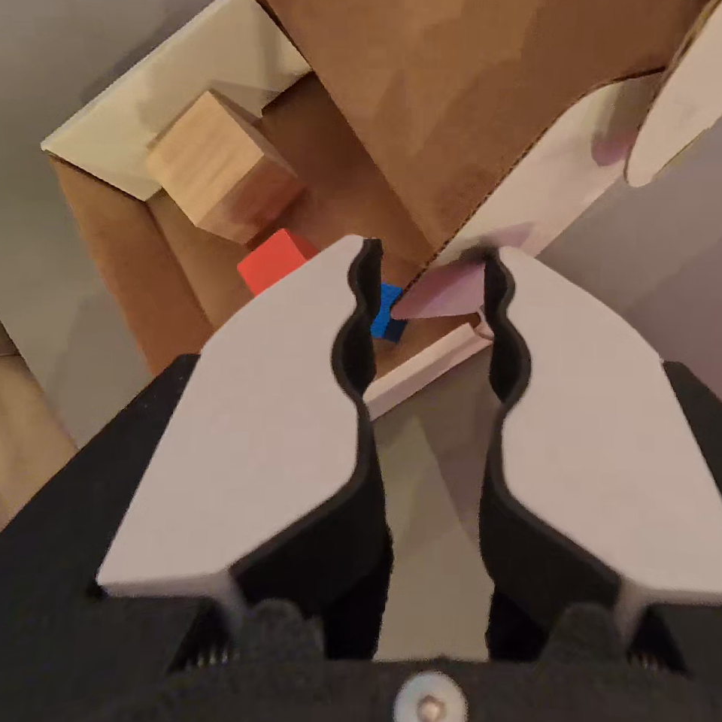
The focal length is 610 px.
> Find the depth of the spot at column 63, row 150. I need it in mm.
That's 246 mm.
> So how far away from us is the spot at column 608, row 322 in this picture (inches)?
The spot at column 608, row 322 sits about 3.8 in away.
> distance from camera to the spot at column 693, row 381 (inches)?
Depth: 3.3 in.
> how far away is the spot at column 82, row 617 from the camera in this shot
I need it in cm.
The spot at column 82, row 617 sits about 6.6 cm away.
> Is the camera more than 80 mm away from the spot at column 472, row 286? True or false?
true
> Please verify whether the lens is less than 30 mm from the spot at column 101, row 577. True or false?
false
